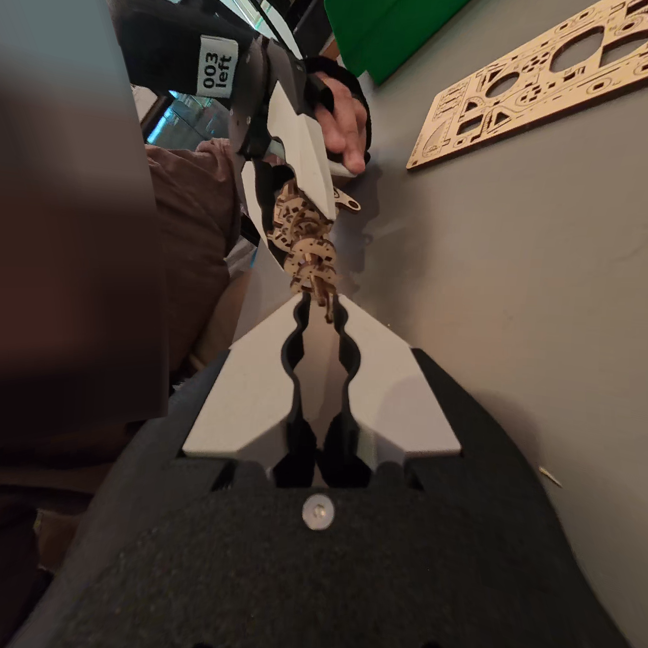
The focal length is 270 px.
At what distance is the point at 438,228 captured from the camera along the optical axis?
0.603 ft

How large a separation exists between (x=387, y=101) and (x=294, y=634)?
0.421 metres

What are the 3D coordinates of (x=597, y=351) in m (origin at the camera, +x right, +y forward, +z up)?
(0.105, 0.104, -0.010)

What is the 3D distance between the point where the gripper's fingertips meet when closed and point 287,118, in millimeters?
116

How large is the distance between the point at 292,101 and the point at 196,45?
8.6 centimetres

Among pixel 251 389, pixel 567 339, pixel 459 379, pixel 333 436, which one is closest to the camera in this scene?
pixel 251 389

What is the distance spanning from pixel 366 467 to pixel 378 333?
0.085 m

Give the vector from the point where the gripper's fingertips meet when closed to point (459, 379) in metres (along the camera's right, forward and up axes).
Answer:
(0.067, -0.019, -0.042)

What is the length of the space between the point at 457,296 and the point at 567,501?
9.7 cm

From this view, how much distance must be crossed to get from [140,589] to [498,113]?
0.277m

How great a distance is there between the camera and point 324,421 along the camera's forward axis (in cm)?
17.8

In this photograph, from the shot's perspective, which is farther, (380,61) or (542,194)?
(380,61)

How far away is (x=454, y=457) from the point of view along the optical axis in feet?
0.205

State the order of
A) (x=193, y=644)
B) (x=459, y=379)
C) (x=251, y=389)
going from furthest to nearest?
(x=459, y=379), (x=251, y=389), (x=193, y=644)

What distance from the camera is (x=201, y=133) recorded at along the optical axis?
343.3 centimetres

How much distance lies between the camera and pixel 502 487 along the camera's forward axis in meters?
0.057

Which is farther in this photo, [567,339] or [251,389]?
[567,339]

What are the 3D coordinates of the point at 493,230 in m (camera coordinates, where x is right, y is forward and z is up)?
(0.097, 0.156, 0.054)

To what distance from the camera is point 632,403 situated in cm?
9.3

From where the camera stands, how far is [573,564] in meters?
0.046

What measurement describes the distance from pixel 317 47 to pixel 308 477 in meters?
0.835

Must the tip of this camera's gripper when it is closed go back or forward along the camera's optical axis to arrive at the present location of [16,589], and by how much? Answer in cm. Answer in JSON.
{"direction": "forward", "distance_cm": 11.8}

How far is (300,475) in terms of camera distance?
0.170m

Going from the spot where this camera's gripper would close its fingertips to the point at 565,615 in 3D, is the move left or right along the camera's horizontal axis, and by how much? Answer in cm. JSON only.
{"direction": "right", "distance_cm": 3.5}

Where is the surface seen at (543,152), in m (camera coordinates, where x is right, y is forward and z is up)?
(0.126, 0.155, 0.098)

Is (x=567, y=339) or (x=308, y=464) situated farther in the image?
(x=308, y=464)

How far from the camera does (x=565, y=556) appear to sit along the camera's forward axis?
4.7cm
